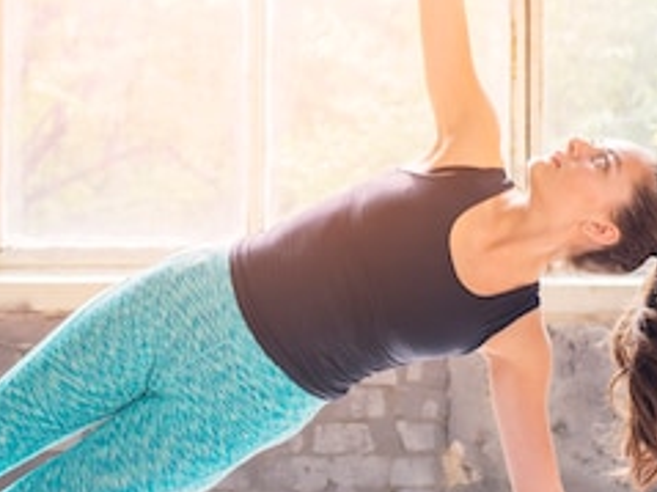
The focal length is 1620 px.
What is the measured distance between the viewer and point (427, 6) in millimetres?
2815

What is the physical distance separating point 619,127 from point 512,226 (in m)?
1.81

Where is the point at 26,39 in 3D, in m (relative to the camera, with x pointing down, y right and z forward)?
(-0.55, -0.81, 4.29)

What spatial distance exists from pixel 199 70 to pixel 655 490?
1.61m

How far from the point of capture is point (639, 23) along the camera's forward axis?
14.4 ft

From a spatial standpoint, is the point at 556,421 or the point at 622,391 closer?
the point at 622,391

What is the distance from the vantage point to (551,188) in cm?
272

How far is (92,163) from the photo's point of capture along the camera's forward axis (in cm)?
430

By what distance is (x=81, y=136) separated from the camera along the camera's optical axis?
169 inches

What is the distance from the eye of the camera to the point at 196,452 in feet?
8.92

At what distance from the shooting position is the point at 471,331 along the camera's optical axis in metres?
2.74

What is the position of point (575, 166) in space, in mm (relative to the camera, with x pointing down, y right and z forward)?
(-135, 416, 2741)

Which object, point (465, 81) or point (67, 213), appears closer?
point (465, 81)

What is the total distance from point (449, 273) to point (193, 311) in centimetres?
44

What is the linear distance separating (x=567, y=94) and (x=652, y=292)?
165 cm

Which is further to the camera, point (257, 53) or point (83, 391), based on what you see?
point (257, 53)

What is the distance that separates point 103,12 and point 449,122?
1734mm

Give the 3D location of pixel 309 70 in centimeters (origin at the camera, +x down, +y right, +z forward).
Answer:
(-47, -5, 432)

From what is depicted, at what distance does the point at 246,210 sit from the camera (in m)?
4.31

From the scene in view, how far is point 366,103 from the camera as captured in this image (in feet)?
14.2

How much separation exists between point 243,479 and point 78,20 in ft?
4.23
